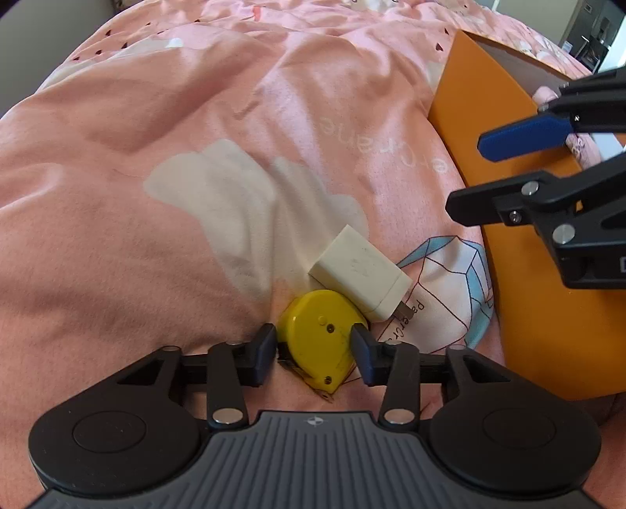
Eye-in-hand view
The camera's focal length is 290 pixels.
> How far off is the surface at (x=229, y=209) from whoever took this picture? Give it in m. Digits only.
0.156
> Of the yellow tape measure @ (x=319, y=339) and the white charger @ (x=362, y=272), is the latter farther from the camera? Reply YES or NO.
YES
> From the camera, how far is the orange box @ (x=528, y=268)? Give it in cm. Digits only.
15.4
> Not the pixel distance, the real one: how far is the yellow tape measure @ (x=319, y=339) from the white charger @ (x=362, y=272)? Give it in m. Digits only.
0.050
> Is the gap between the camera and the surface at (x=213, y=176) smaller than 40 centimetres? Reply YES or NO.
YES
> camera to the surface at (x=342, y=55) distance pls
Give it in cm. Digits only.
23.4
